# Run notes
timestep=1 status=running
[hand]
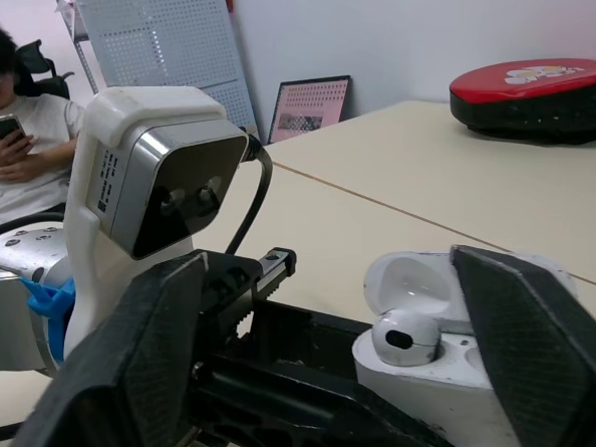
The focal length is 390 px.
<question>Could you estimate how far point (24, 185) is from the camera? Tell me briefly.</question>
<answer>Estimated at 100.8 cm.</answer>
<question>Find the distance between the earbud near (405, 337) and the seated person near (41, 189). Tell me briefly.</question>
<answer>That's roughly 116.8 cm.</answer>
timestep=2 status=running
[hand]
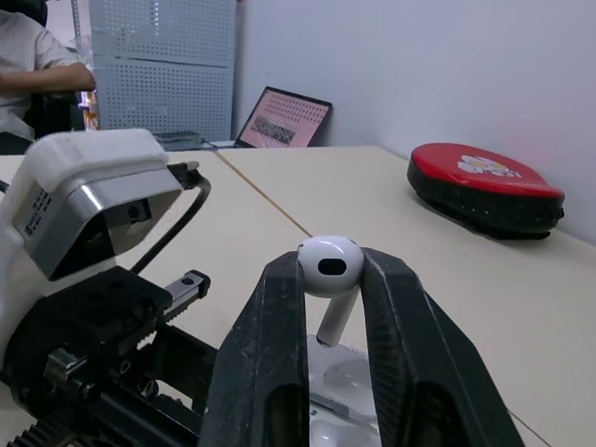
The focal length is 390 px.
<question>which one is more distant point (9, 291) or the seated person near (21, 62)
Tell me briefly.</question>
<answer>The seated person near (21, 62), by depth.</answer>
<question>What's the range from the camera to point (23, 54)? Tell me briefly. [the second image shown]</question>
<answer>Estimated at 104.2 cm.</answer>
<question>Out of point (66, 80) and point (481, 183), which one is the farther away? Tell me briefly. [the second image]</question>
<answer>Point (66, 80) is further.</answer>
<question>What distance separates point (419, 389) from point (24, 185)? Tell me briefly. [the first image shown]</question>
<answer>Just about 119.0 cm.</answer>
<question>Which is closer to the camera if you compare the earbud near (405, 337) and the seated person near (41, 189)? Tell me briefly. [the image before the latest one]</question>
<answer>Pretty sure it's the earbud.</answer>
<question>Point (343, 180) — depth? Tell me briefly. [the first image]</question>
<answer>Somewhere near 48.0 cm.</answer>
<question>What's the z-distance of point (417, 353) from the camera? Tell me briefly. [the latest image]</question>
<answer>About 6.2 cm from the camera.</answer>
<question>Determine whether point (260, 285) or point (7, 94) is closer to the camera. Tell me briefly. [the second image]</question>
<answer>I'd say point (260, 285).</answer>
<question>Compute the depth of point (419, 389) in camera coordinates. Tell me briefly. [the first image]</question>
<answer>Depth: 8.8 cm.</answer>
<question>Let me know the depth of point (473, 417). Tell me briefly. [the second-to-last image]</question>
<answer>Depth: 8.5 cm.</answer>
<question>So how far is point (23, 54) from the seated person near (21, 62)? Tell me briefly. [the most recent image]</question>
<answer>About 2.3 cm, straight-line.</answer>
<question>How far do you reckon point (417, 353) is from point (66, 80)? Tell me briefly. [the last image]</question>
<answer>About 122.5 cm, straight-line.</answer>
